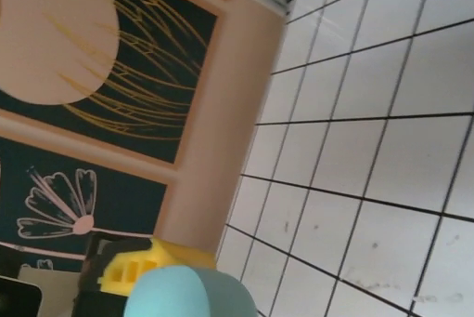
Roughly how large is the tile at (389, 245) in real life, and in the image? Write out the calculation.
Physical size ≈ 9.5 cm
Opposite edges: (374, 293), (401, 209)
Size in pixels = √((401 - 374)² + (293 - 209)²) = 88 px
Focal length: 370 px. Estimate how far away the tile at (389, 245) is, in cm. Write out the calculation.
Distance = focal length × physical size / size in pixels = 370 × 9.5 / 88 = 39.9 cm
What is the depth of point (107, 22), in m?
0.649
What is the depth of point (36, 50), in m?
0.609
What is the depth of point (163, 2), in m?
0.683
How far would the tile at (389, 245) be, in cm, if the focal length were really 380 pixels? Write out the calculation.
Distance = focal length × physical size / size in pixels = 380 × 9.5 / 88 = 41.0 cm
